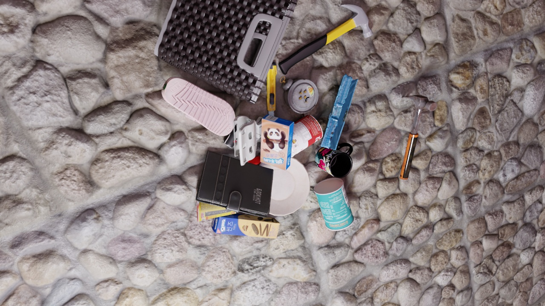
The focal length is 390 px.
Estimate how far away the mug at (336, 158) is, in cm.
125.6
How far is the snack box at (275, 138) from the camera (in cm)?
112.7
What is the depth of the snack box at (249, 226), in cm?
121.9
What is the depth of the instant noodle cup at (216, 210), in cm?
113.4
